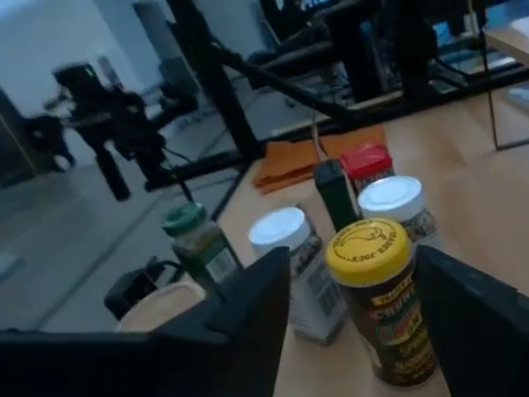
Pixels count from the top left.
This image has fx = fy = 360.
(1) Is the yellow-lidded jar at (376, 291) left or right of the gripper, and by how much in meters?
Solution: Right: 0.021 m
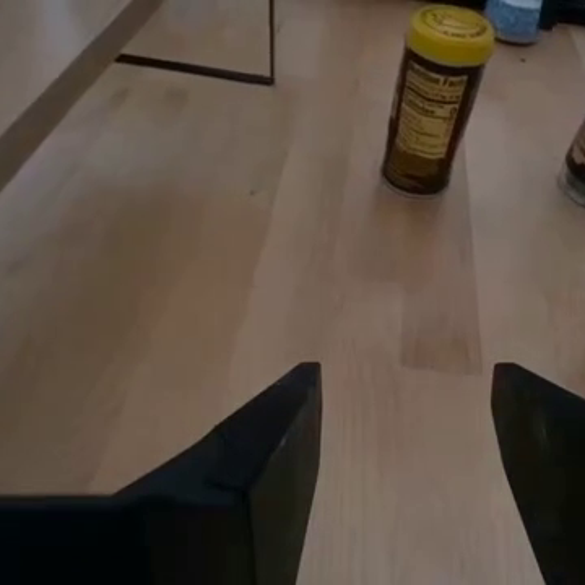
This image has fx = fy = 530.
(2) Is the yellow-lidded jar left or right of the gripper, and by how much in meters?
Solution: Right: 0.030 m
